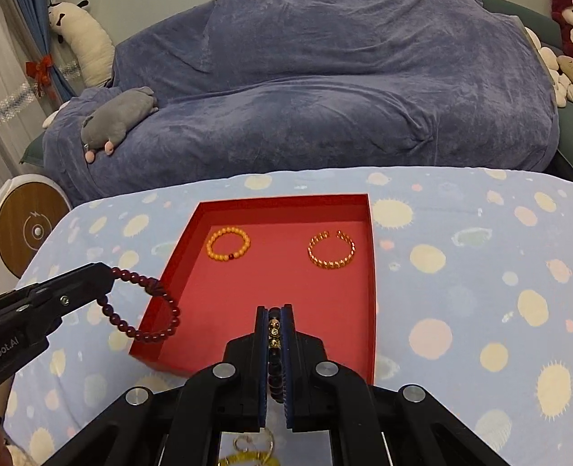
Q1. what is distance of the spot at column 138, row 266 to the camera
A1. The distance between the lens and the spot at column 138, row 266 is 40.2 centimetres.

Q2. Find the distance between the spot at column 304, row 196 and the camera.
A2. The spot at column 304, row 196 appears at a camera distance of 36.5 centimetres.

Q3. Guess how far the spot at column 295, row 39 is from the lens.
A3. The range from the camera to the spot at column 295, row 39 is 100.9 centimetres.

